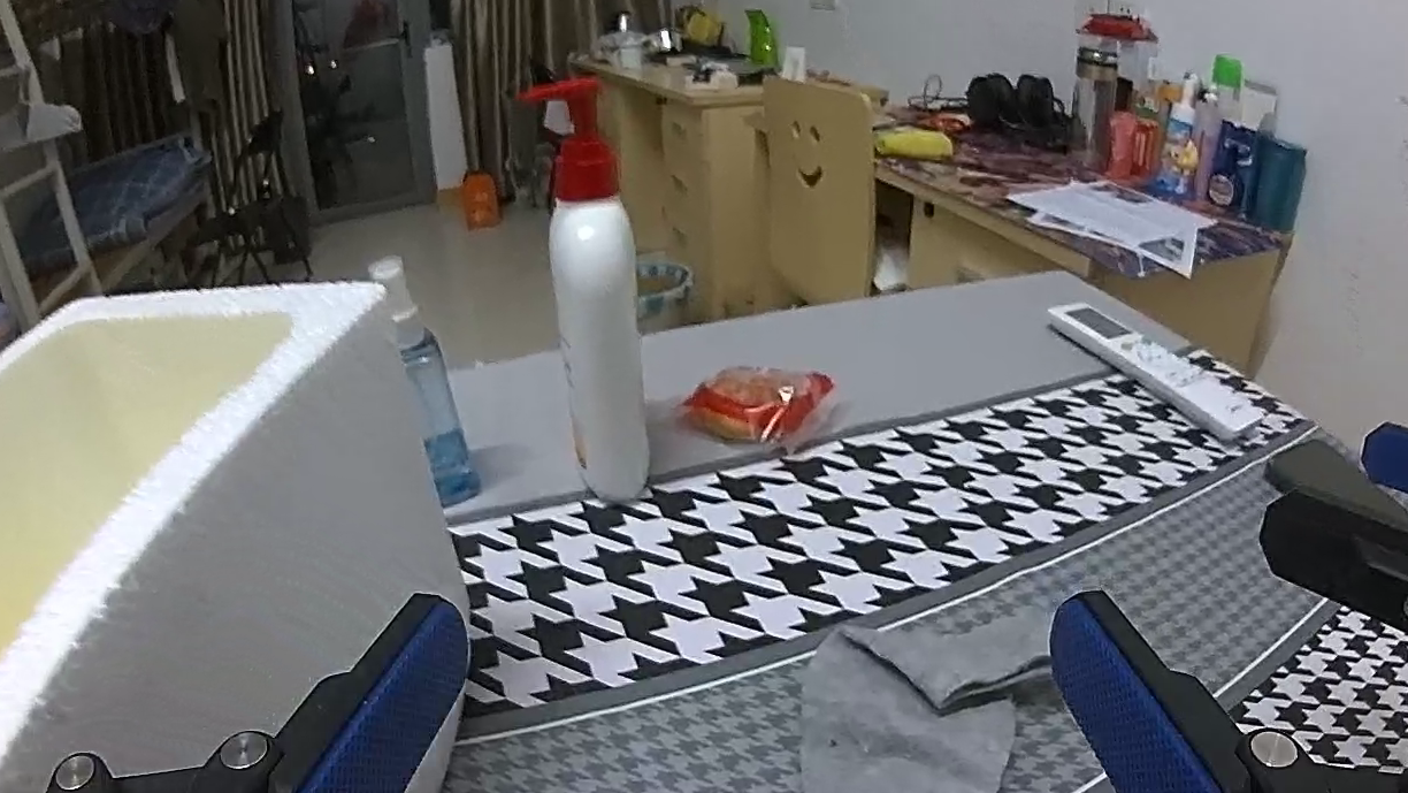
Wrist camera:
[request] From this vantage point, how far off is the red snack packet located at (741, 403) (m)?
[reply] 0.394
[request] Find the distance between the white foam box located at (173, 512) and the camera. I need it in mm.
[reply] 94
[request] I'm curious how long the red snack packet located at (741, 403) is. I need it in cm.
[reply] 7.4
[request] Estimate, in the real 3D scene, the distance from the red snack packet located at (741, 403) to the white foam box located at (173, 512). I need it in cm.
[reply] 31.5
